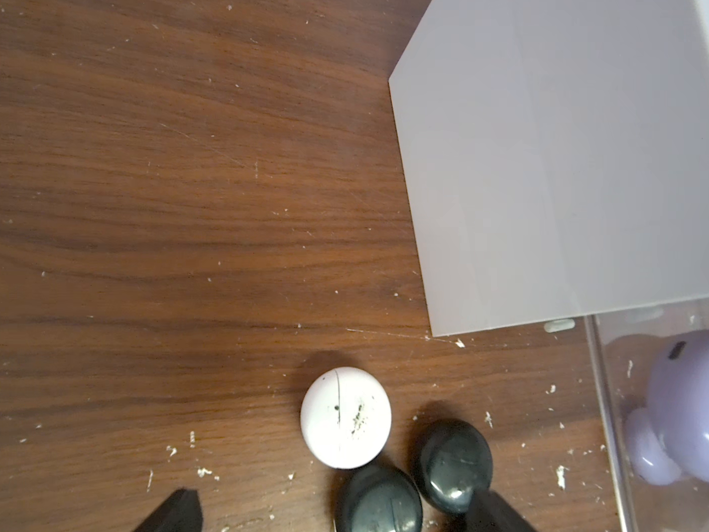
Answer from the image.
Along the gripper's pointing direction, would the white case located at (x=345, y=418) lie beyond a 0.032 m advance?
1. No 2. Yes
2. Yes
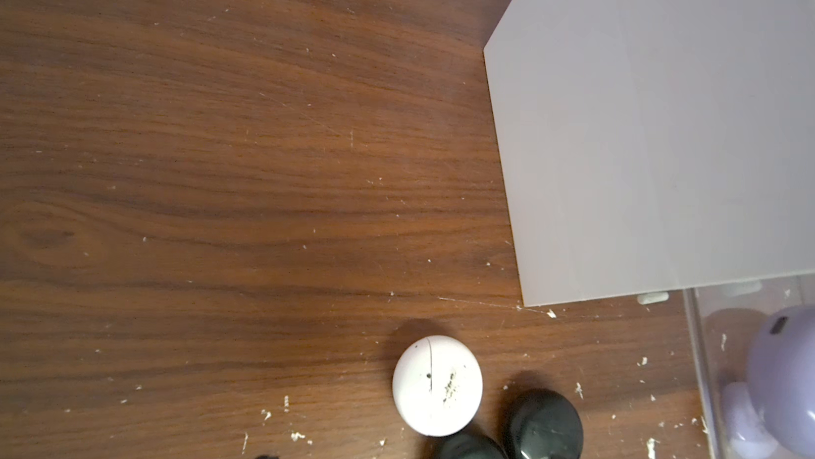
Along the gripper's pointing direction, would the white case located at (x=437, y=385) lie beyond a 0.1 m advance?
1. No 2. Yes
1. No
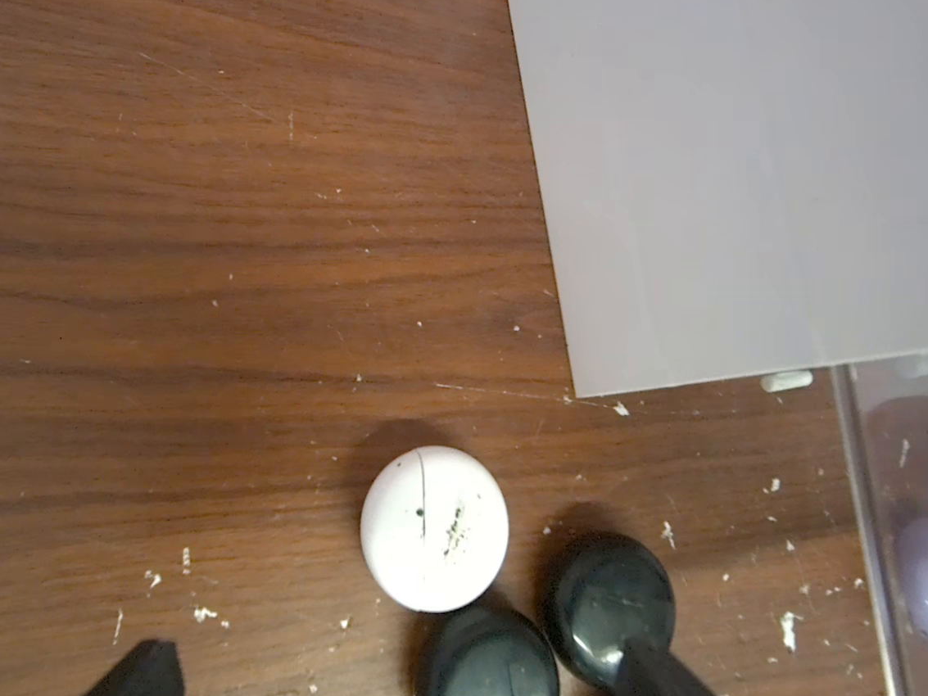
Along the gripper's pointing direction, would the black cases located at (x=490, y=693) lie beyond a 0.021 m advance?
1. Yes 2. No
1. Yes
